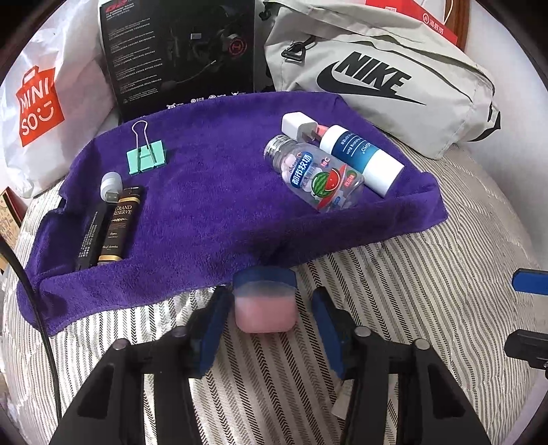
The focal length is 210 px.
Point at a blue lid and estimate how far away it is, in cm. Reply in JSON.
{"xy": [257, 272], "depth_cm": 11.0}
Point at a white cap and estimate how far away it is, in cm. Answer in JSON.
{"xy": [297, 124], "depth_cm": 18.7}
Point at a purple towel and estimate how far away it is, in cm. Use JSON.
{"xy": [218, 212], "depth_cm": 15.2}
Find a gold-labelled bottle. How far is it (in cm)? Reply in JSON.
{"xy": [130, 198], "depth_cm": 14.6}
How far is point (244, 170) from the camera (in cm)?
17.8
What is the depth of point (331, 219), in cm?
11.1
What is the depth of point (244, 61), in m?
0.218
